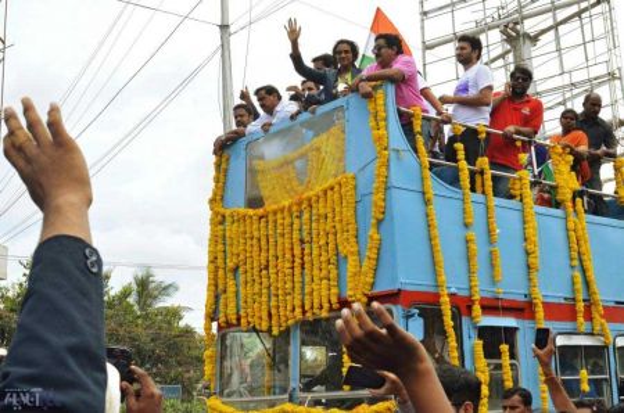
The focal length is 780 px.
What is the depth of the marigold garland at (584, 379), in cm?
587.5
